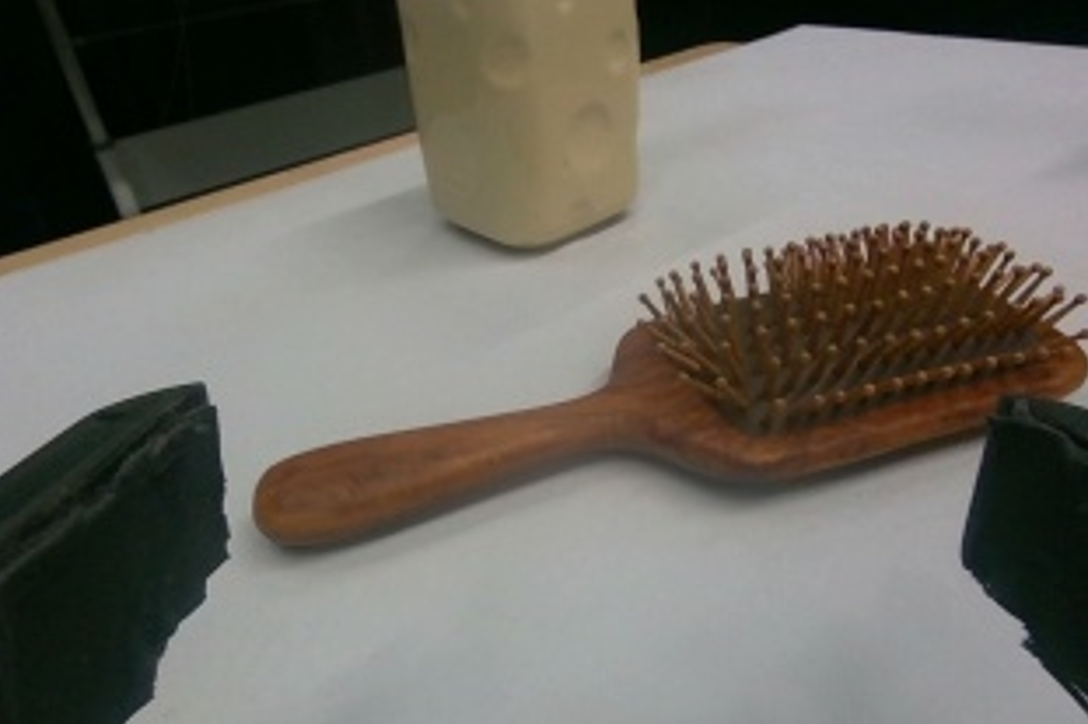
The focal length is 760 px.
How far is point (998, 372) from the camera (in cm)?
21.2
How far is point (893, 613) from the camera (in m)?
0.174
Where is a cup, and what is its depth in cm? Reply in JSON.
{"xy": [530, 103], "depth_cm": 30.5}
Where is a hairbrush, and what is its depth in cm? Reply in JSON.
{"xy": [690, 396], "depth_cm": 21.5}
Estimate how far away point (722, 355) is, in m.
0.215
